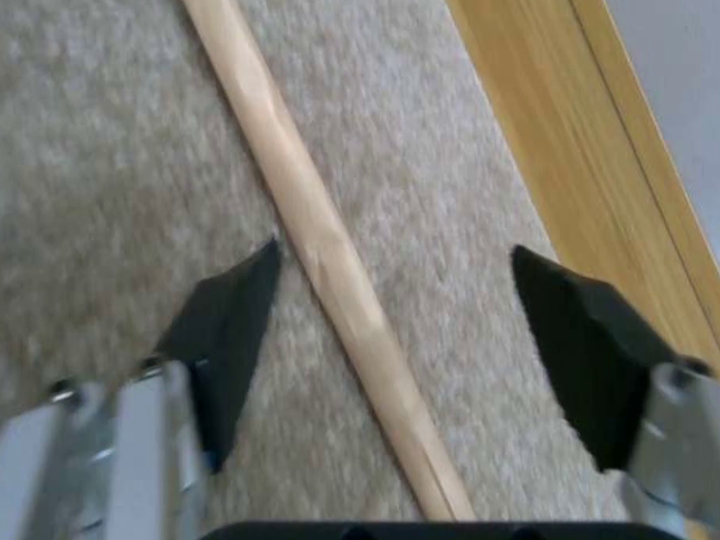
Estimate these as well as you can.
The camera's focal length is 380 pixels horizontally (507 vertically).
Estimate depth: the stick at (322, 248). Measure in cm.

13.1

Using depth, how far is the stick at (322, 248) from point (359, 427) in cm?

4.9

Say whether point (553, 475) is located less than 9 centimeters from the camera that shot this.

nope

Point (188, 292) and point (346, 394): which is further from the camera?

point (346, 394)

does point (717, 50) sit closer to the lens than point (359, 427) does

nope

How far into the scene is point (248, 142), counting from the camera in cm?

13.3

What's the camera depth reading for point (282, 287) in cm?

13.2

